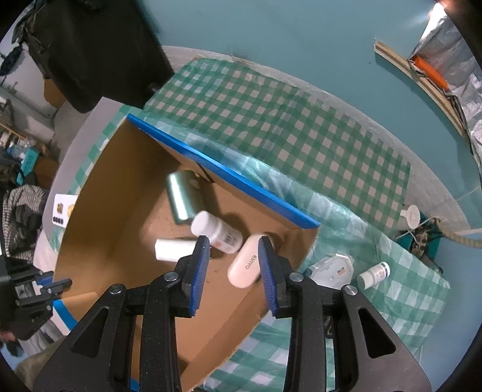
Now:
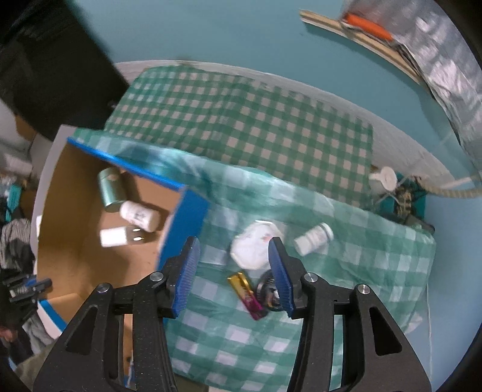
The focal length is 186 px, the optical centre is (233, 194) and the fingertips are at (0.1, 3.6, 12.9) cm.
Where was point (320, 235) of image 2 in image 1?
[381, 273]
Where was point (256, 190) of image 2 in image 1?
[336, 222]
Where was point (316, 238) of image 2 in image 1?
[378, 275]
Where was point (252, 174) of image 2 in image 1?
[334, 205]
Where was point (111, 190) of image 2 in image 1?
[188, 197]
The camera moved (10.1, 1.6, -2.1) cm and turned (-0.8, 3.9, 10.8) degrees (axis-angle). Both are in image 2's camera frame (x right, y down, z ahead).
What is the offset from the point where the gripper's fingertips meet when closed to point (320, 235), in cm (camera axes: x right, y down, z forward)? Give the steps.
Same point in image 1: (381, 273)
Lens distortion: too large to triangulate
Depth by eye ≈ 21.9 cm
Right of the camera ≈ 11.3 cm
Down from the camera ≈ 5.2 cm
From the fingertips = (right, down, depth) - fingertips = (11.3, 5.2, 21.9) - (0.1, 3.6, 12.9) = (11.2, 1.6, 9.0) cm
Would the fingertips close on that exact spot? no
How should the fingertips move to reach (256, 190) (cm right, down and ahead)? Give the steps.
Same point in image 1: (336, 222)
Lens distortion: too large to triangulate
Depth by eye ≈ 25.9 cm
Right of the camera = (x - centre x) · depth / focal length = (256 - 233) · 25.9 / 186 = 3.2 cm
Down from the camera = (y - centre y) · depth / focal length = (190 - 194) · 25.9 / 186 = -0.6 cm
From the fingertips = (right, down, depth) - fingertips = (3.2, -0.6, 25.9) - (0.1, 3.6, 12.9) = (3.1, -4.2, 13.0) cm
Would the fingertips close on that exact spot? no
